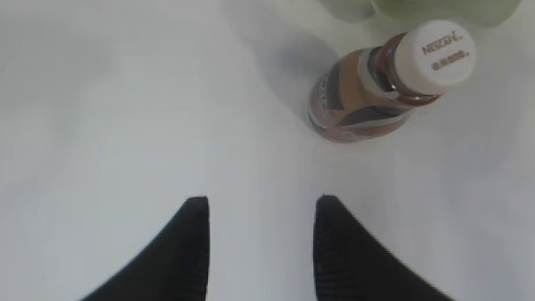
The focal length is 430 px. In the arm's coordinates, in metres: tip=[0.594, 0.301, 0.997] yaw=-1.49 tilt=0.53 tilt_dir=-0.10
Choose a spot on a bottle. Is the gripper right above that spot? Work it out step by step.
Bottle: at (370, 92)
Going straight down, the gripper lands at: (228, 195)
Gap right in the picture ≈ 0.072 m
Gap up in the picture ≈ 0.060 m
Picture right, in the arm's axes = (cos(yaw), sin(yaw)) = (cos(-1.49), sin(-1.49)) = (0.081, -0.997)
Picture up, in the arm's axes = (-sin(yaw), cos(yaw)) = (0.997, 0.081)
Move = gap right · picture right + gap up · picture up = 0.072 · (0.081, -0.997) + 0.060 · (0.997, 0.081) = (0.066, -0.067) m
New position = tip + move = (0.594, 0.301) + (0.066, -0.067) = (0.660, 0.234) m
Distance to move = √(0.066² + (-0.067)²) = 0.094 m
Lined up (within 0.02 m)? 0.094 ≥ 0.02, so no
